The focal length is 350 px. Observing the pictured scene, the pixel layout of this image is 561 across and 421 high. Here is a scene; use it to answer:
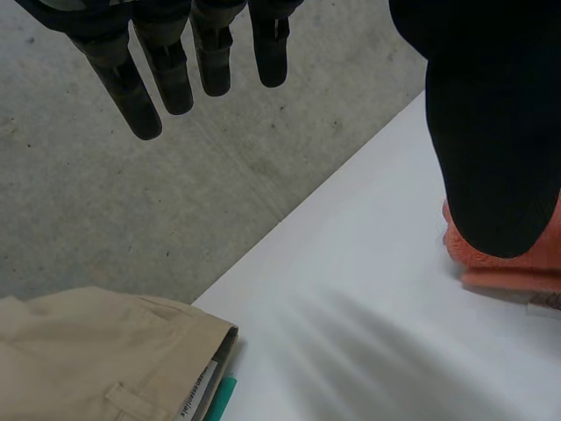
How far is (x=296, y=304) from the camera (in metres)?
0.389

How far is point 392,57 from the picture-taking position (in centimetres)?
74.9

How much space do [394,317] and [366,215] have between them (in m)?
0.196

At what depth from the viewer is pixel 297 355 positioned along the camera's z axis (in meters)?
0.319

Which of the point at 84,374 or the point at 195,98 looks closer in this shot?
the point at 84,374

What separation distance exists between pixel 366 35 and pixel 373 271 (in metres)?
0.582

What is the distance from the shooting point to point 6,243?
1.772 feet

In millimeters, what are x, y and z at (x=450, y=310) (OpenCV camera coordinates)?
(124, 71, 250)

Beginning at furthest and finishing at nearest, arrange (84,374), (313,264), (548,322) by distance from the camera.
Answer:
1. (313,264)
2. (84,374)
3. (548,322)

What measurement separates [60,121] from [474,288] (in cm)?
61.6

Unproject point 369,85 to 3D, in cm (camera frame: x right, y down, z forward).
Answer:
(18.9, -27.5, 73.6)

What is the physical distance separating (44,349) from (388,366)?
0.281m

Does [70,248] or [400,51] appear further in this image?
[400,51]

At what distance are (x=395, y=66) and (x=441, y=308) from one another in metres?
0.649

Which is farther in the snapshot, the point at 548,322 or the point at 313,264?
the point at 313,264

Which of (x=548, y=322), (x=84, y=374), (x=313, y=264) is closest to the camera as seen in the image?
(x=548, y=322)

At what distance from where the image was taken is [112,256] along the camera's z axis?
23.38 inches

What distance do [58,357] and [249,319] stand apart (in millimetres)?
211

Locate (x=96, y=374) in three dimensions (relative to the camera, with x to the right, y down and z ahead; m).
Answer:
(-0.153, 0.134, 0.283)

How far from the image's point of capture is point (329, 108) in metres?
0.709

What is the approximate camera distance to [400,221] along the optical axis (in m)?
0.389

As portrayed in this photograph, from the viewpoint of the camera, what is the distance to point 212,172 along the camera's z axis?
25.20 inches

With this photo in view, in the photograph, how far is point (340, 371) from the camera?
0.891 ft
